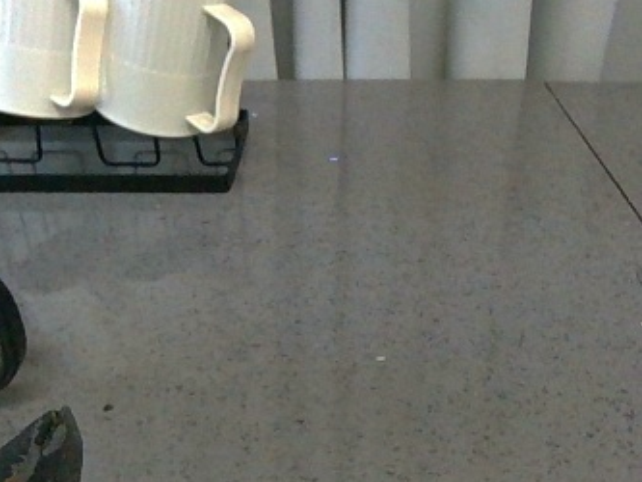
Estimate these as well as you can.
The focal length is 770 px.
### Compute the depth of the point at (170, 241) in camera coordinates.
46.7 cm

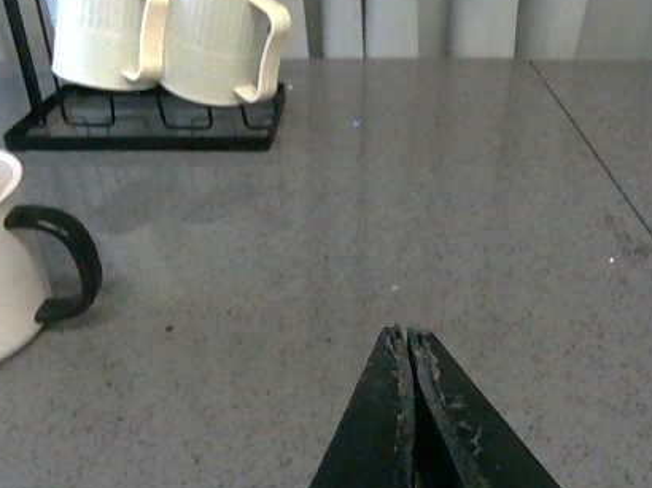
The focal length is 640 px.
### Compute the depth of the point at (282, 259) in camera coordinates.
39.5 cm

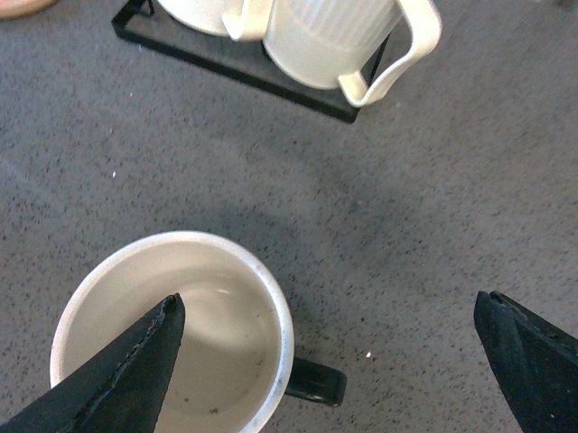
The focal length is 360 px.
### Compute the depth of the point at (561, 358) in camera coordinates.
7.2 cm

